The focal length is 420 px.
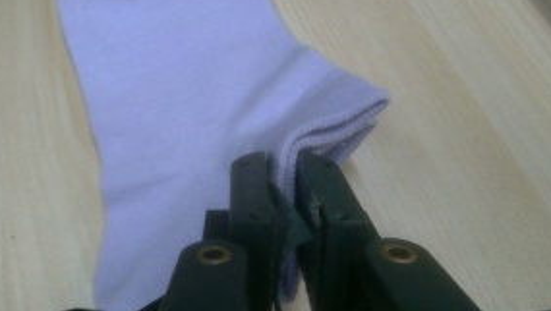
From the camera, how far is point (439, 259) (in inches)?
5.35

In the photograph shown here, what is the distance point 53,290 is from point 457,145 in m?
0.145

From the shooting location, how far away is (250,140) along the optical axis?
0.420 feet

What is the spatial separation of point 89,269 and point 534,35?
0.605ft

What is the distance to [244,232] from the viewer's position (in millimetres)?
72

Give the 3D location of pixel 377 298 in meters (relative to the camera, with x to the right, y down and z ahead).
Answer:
(0.015, 0.021, 0.062)

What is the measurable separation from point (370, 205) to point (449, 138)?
0.038 metres

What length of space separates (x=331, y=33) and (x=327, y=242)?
4.66 inches

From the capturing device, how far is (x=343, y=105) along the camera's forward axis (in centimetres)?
11.9

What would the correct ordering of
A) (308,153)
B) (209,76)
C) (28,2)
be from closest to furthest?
(308,153) < (209,76) < (28,2)

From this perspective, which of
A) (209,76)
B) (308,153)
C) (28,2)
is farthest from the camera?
(28,2)

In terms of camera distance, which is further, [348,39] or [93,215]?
[348,39]

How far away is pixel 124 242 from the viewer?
12.3 centimetres

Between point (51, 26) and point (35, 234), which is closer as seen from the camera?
point (35, 234)

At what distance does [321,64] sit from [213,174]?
5.8 cm

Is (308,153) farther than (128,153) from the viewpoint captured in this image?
No

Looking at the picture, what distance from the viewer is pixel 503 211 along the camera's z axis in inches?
5.59

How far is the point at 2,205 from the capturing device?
142mm

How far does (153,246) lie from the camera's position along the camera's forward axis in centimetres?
11.7

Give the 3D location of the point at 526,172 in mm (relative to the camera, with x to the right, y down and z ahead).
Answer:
(84, 6, 147)

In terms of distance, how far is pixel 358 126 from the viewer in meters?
0.117

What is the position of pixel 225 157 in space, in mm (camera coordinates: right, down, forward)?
(-16, 1, 129)

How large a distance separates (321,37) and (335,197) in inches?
4.21
